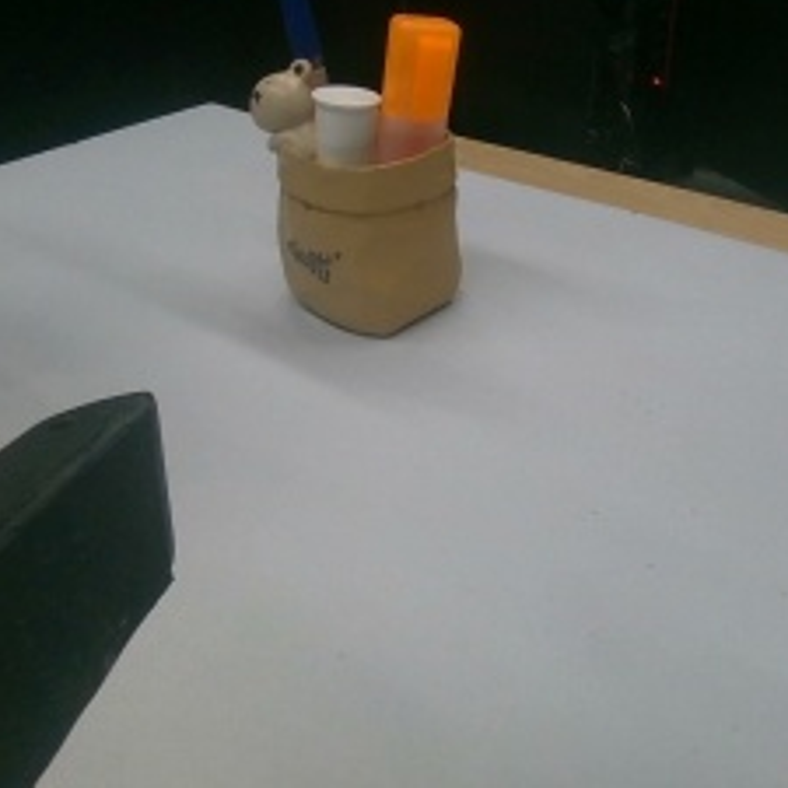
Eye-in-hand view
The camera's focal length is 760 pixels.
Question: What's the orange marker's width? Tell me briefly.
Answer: About 26 mm.

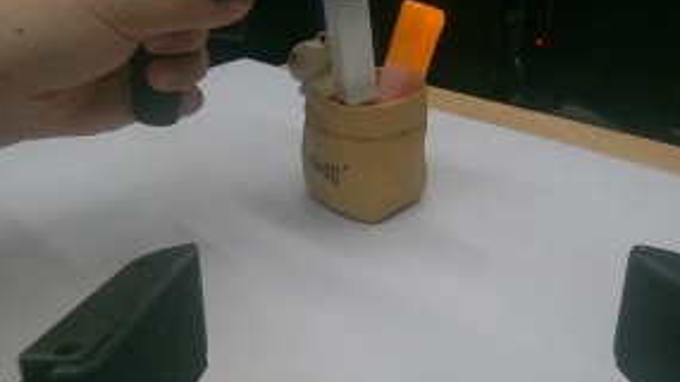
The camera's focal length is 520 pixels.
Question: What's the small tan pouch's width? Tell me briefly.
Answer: About 77 mm.

